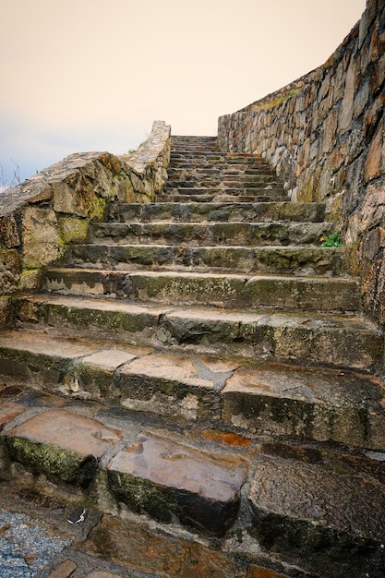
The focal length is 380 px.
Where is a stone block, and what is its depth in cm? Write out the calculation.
Position in the image: (155, 551)
Edges: (89, 536), (234, 570)
Size in pixels = √((234 − 89)² + (570 − 536)²) = 149 px
True size ≈ 46.9 cm
Distance from the camera = focal length × true size ÷ size in pixels = 380 × 46.9 ÷ 149 = 119.6 cm
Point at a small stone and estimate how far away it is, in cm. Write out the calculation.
Position in the image: (178, 483)
Edges: (110, 464), (239, 499)
Size in pixels = √((239 − 110)² + (499 − 464)²) = 134 px
True size ≈ 45.5 cm
Distance from the camera = focal length × true size ÷ size in pixels = 380 × 45.5 ÷ 134 = 129.0 cm
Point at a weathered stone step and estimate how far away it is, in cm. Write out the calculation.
Position in the image: (211, 290)
Edges: (45, 282), (358, 295)
Size in pixels = √((358 − 45)² + (295 − 282)²) = 313 px
True size ≈ 178.3 cm
Distance from the camera = focal length × true size ÷ size in pixels = 380 × 178.3 ÷ 313 = 216.5 cm
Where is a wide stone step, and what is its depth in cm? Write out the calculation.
Position in the image: (211, 331)
Edges: (18, 311), (380, 347)
Size in pixels = √((380 − 18)² + (347 − 311)²) = 364 px
True size ≈ 180.0 cm
Distance from the camera = focal length × true size ÷ size in pixels = 380 × 180.0 ÷ 364 = 187.9 cm
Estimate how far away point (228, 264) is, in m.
2.487
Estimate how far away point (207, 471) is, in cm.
133.2
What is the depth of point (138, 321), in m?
2.034
